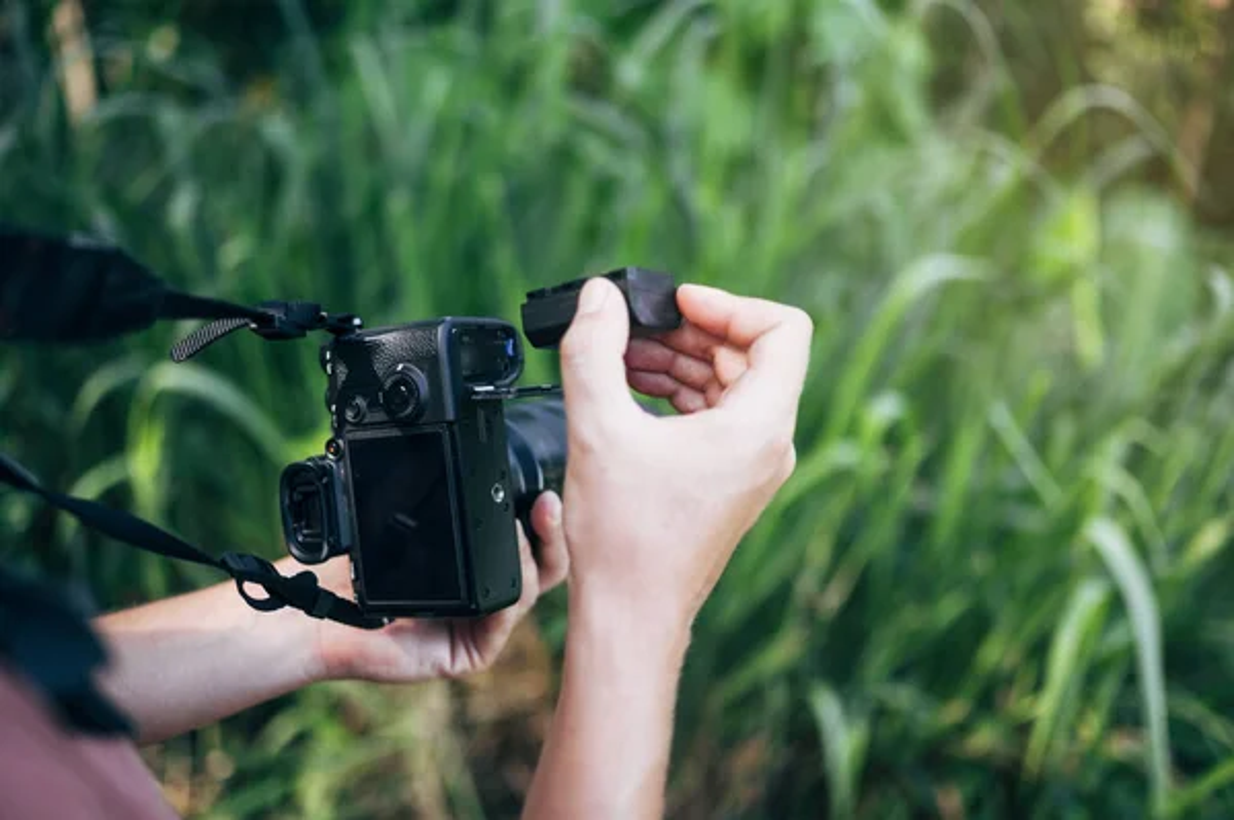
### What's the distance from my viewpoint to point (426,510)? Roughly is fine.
68 centimetres

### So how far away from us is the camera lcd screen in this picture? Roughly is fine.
68 centimetres

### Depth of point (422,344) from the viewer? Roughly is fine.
68 centimetres

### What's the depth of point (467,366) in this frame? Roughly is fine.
68 centimetres

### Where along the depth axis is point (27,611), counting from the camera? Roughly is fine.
45 centimetres

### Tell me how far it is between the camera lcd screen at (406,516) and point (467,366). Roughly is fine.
6 centimetres

